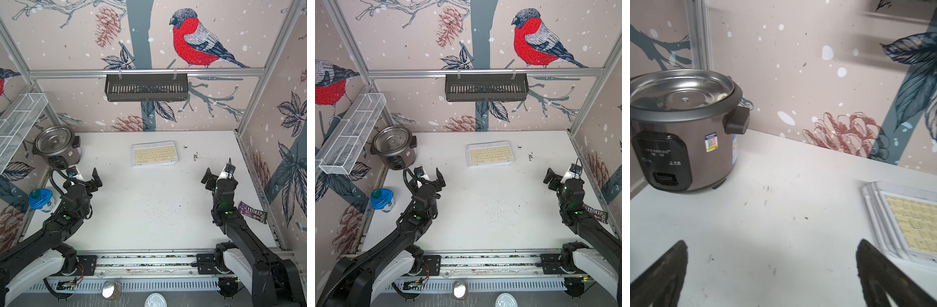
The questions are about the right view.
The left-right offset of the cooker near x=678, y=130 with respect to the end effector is 4.8 inches left.
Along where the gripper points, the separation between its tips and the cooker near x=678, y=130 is 6.0 inches.
